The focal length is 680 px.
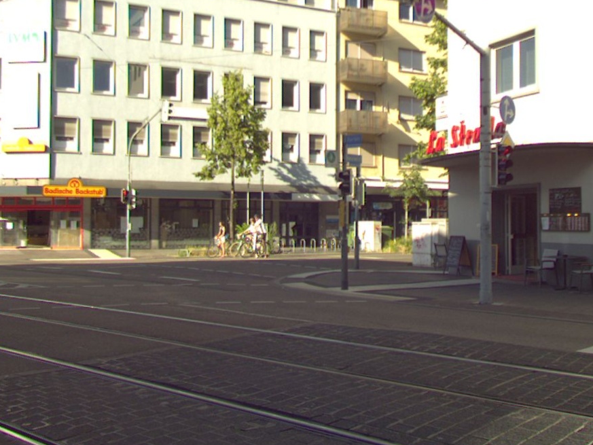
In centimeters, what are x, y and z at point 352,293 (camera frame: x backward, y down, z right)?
(-1564, 159, 129)

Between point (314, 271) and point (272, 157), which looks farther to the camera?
point (272, 157)

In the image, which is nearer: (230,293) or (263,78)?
(230,293)

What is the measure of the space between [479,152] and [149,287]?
8441 millimetres

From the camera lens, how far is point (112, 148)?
35.3m

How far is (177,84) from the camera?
40.9 m

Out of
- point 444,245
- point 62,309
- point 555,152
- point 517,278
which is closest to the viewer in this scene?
point 62,309

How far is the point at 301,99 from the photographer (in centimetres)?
4014

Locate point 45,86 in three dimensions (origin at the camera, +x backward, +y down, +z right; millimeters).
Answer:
(-33900, -6679, -12675)

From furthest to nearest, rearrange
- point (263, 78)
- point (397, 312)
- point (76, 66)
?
point (263, 78) → point (76, 66) → point (397, 312)

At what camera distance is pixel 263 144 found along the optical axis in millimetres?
33452

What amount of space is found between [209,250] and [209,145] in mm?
8787

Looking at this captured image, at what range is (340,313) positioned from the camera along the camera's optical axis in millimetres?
11501

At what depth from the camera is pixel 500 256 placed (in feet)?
61.3

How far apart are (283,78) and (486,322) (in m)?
30.6

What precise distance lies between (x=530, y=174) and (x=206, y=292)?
8.63 m

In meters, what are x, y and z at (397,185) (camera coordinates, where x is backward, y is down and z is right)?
(-40.89, -2.15, 6.04)

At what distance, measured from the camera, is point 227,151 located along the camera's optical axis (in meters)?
33.5

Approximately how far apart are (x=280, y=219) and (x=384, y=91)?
35.2 ft

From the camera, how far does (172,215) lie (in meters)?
45.4

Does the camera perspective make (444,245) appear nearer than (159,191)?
Yes

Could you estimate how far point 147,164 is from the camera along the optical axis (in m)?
36.1

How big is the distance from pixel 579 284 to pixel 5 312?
12.4 m
